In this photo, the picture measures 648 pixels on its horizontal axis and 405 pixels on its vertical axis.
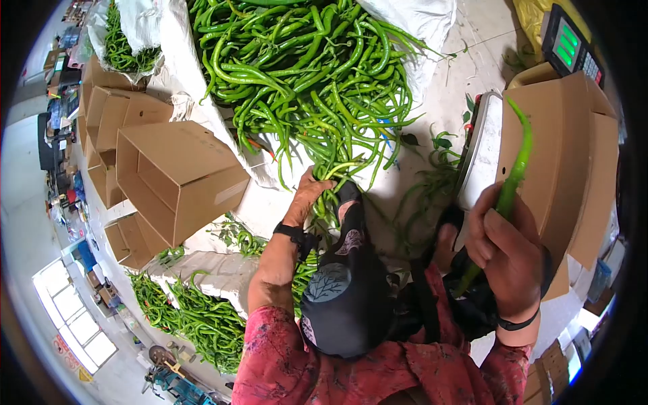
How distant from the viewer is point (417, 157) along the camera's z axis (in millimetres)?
534

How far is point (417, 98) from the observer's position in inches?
18.24

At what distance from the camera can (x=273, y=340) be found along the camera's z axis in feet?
0.749

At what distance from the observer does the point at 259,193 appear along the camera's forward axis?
68.4cm

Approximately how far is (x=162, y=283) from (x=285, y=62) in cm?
97.1

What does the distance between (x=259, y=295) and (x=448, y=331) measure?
0.359 meters

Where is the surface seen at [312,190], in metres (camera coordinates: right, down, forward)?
(-0.009, -0.002, 0.489)

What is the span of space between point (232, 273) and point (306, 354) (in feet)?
1.578

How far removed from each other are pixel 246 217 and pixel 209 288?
292 millimetres

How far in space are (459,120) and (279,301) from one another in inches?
25.07

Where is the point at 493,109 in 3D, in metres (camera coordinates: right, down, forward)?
(0.460, -0.213, 0.360)

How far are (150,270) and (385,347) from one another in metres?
1.057

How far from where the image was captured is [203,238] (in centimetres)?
82.2

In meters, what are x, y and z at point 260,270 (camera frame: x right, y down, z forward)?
(-0.103, 0.148, 0.355)

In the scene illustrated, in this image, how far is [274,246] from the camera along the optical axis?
396 millimetres

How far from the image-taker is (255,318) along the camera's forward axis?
0.273m

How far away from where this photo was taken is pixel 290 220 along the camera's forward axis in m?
0.442

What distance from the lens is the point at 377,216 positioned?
625 mm
